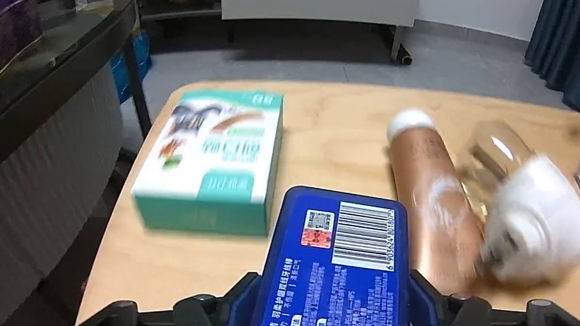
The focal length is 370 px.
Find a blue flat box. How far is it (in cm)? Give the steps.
Location: (334, 283)
Endpoints: (260, 279), (408, 286)
Span in the image = sqrt((408 - 260)^2 + (286 - 279)^2) = 148 px
Real span: about 5.3 cm
Distance from the camera = focal length * real span / span in the image = 370 * 5.3 / 148 = 13.2 cm
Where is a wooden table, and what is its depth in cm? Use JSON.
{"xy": [334, 117], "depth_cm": 27.3}
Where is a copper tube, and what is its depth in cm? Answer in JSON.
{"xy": [427, 200], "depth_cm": 18.7}
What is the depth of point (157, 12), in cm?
103.1
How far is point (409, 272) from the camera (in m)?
0.14
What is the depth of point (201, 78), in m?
1.06
